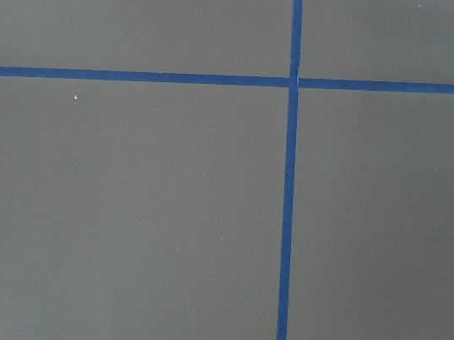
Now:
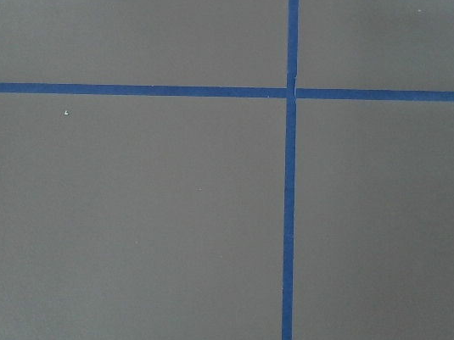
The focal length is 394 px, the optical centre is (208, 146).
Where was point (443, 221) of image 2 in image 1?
[438, 209]
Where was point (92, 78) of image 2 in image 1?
[101, 64]
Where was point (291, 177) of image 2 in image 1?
[292, 164]
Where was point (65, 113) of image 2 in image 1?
[75, 97]
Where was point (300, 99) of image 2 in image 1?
[303, 89]
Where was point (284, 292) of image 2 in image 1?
[283, 274]
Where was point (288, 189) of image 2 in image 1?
[288, 175]
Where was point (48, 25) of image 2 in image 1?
[60, 12]
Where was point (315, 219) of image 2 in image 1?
[314, 204]
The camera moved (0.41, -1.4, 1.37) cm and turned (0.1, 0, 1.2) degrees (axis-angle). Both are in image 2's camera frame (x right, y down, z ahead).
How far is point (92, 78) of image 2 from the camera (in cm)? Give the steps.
Same point in image 1: (101, 64)
Lens distortion: small
With the camera's turn undone = (101, 64) rotated by (-0.1, 0, -1.2) degrees = (99, 67)
Shift in y = 67 − 78 = -11 px
Pixels from centre = 67 − 146 = -79 px
Depth = (focal length × move down − pixels from centre × move ahead) / shift = (394 × (-1.4) − (-79) × 1.37) / (-11) = (-551.6 − (-108.23)) / (-11) = -443.37 / (-11) = 40.3 cm
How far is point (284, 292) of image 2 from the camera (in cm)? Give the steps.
Same point in image 1: (283, 274)
Lens distortion: small
With the camera's turn undone = (283, 274) rotated by (-0.1, 0, -1.2) degrees = (286, 273)
Shift in y = 273 − 292 = -19 px
Pixels from centre = 273 − 146 = 127 px
Depth = (focal length × move down − pixels from centre × move ahead) / shift = (394 × (-1.4) − 127 × 1.37) / (-19) = (-551.6 − 173.99) / (-19) = -725.59 / (-19) = 38.2 cm
